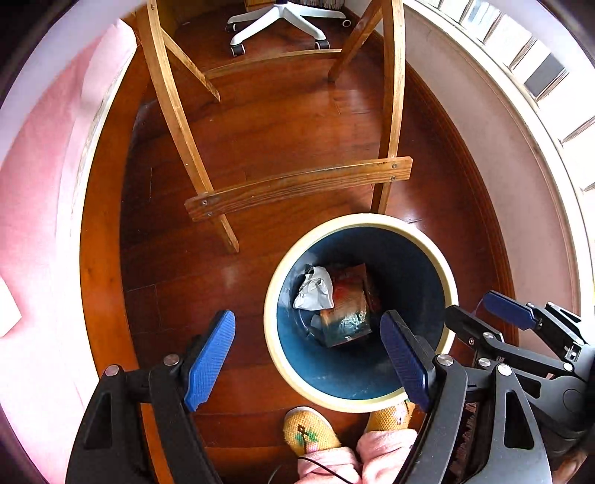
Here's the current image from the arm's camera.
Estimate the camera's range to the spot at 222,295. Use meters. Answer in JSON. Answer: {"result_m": 0.568}
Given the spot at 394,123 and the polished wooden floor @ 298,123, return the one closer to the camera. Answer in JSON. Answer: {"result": "spot at 394,123"}
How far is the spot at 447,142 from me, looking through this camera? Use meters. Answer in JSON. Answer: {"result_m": 0.613}
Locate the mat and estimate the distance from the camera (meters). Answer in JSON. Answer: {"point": null, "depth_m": null}
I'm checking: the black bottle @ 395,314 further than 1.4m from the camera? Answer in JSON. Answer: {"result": null}
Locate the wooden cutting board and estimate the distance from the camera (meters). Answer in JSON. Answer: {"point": null, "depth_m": null}
